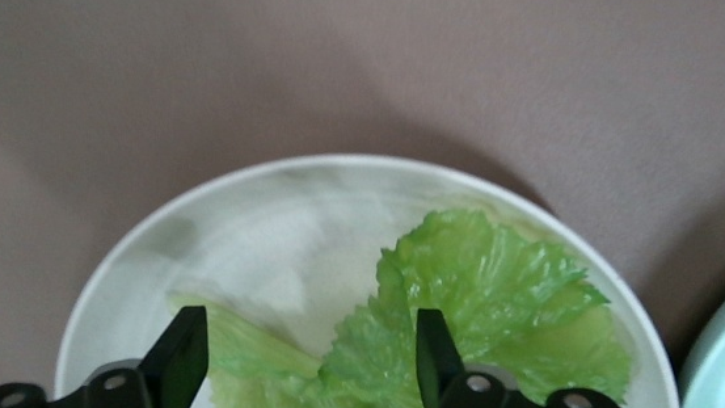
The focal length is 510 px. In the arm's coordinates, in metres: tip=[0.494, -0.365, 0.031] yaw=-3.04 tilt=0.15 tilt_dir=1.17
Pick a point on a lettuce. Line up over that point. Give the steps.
Lettuce: pixel (470, 323)
Where the gripper would land: (321, 302)
Gap right in the picture ≈ 0.053 m
Gap up in the picture ≈ 0.003 m
Picture right, in the arm's axes = (cos(yaw), sin(yaw)) = (cos(-3.04), sin(-3.04)) = (-0.995, -0.101)
Picture up, in the arm's axes = (-sin(yaw), cos(yaw)) = (0.101, -0.995)
Move = gap right * picture right + gap up * picture up = 0.053 * (-0.995, -0.101) + 0.003 * (0.101, -0.995) = (-0.052, -0.008) m
Target = tip + move = (0.494, -0.365) + (-0.052, -0.008) = (0.442, -0.373) m
Distance to move = sqrt((-0.052)^2 + (-0.008)^2) = 0.053 m
Already lined up (within 0.02 m)? 0.053 >= 0.02, so no
